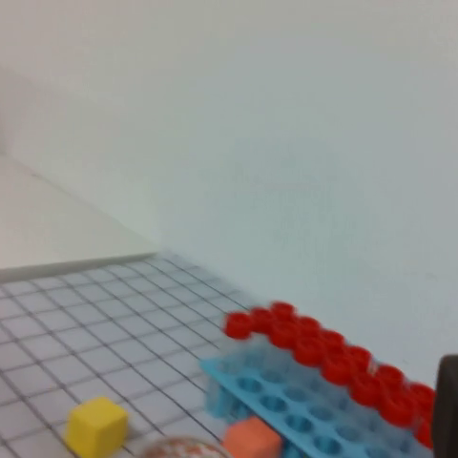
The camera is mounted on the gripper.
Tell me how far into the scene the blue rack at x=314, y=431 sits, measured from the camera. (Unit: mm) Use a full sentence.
From the lens, the blue rack at x=314, y=431 is about 429 mm away.
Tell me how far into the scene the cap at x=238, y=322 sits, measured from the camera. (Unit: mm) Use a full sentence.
From the lens, the cap at x=238, y=322 is about 487 mm away.
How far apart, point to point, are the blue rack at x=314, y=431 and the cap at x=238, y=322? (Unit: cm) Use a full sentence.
A straight line from the blue rack at x=314, y=431 to the cap at x=238, y=322 would be 10.9 cm long.
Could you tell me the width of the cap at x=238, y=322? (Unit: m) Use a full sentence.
The cap at x=238, y=322 measures 0.024 m across.
